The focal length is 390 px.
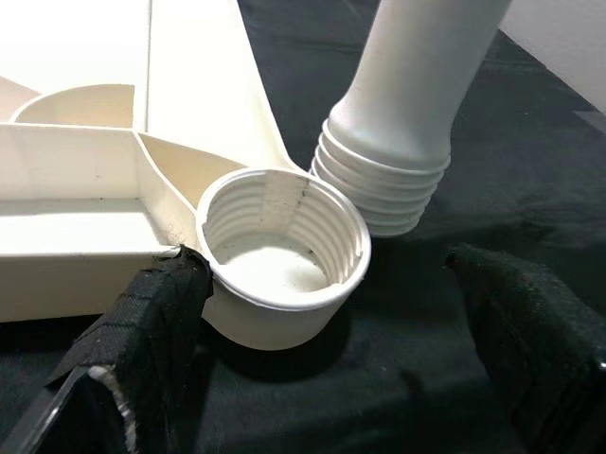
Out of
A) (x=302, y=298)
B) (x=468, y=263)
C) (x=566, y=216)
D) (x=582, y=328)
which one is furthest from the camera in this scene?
(x=566, y=216)

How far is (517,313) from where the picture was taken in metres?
0.07

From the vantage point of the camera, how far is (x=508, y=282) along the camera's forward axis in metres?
0.08

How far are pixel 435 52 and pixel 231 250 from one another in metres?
0.12

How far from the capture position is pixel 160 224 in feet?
0.61

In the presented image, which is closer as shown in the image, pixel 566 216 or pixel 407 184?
pixel 407 184

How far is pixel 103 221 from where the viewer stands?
0.607ft

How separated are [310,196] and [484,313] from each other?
10.8cm

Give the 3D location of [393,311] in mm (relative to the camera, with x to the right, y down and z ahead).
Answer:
(44, 42, 188)

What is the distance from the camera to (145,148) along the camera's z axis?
0.573 feet

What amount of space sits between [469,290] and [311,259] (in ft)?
0.34

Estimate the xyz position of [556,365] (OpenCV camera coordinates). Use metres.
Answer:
(0.042, 0.023, 0.064)

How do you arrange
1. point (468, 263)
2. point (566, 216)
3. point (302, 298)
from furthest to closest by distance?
point (566, 216), point (302, 298), point (468, 263)

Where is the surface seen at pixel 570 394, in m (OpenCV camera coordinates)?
(0.043, 0.027, 0.061)

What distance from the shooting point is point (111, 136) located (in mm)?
174

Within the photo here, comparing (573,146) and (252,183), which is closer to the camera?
(252,183)

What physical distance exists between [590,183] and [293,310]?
1.118ft

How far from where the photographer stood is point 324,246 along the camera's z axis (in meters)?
0.19

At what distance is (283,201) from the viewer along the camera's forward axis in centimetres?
18.4

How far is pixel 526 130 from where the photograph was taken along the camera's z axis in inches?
15.40

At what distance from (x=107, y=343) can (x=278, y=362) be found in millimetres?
106

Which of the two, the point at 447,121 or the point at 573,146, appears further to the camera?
the point at 573,146

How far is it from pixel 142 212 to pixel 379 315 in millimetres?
128
